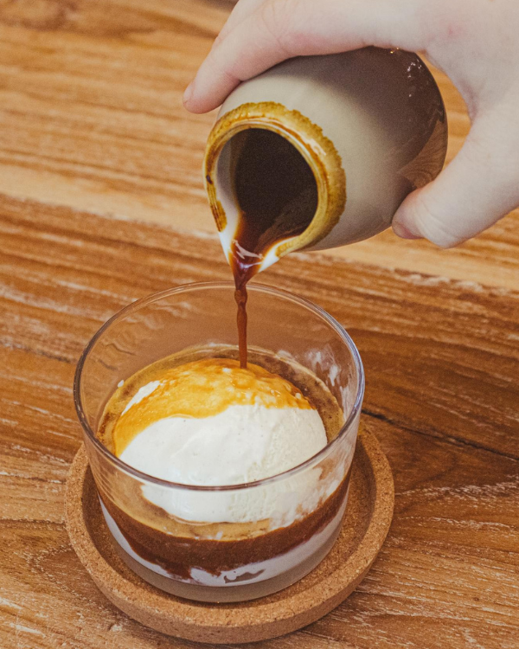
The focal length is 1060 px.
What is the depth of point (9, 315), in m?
0.40
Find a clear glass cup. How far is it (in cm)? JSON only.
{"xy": [259, 508], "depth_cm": 28.3}
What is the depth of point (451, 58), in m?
0.27
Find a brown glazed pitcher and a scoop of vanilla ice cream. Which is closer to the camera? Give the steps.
Brown glazed pitcher: at (337, 139), depth ~ 26.4 cm
Scoop of vanilla ice cream: at (223, 442), depth ~ 30.5 cm
Depths: 26.4 < 30.5
Closer to the camera: brown glazed pitcher
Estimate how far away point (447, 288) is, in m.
0.41
